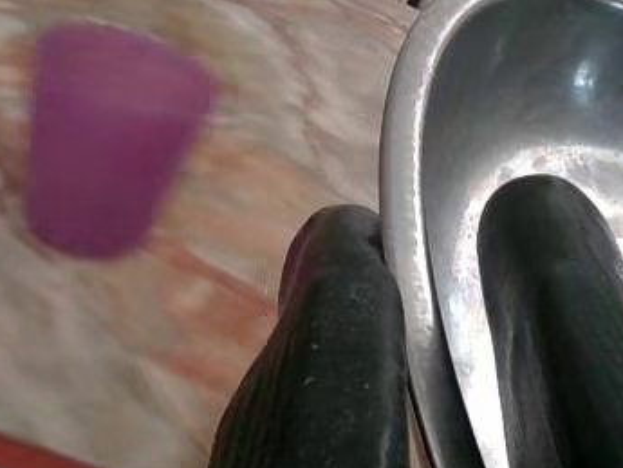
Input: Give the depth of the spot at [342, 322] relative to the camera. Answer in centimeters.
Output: I'd estimate 7.0 cm.
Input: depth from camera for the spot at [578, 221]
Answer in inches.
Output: The camera is 3.3 in from the spot at [578, 221].
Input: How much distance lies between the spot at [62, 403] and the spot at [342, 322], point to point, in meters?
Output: It comes to 0.225 m.
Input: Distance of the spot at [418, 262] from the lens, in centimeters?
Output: Around 8.9 cm.
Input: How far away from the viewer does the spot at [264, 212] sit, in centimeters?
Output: About 42.0 cm from the camera.
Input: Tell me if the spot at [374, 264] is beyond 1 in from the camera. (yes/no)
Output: yes
